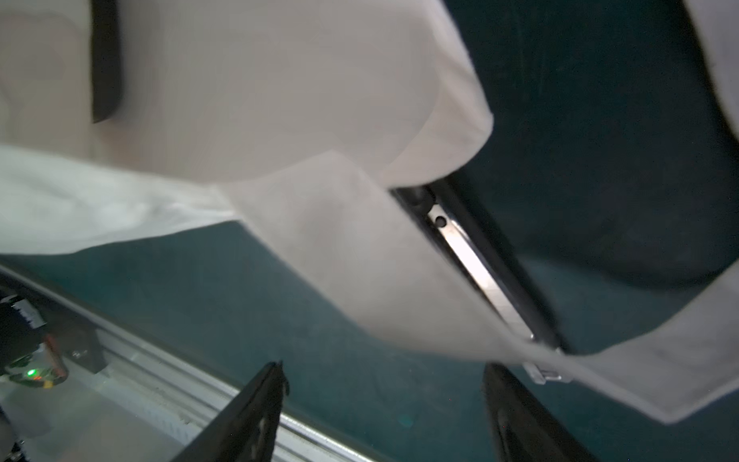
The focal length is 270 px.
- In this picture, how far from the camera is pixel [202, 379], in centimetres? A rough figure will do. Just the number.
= 26
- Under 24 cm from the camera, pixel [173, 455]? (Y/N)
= N
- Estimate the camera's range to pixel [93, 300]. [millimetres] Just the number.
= 290
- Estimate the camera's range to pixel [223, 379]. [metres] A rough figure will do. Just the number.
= 0.25
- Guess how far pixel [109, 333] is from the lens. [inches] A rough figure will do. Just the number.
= 12
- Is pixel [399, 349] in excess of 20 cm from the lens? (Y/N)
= N
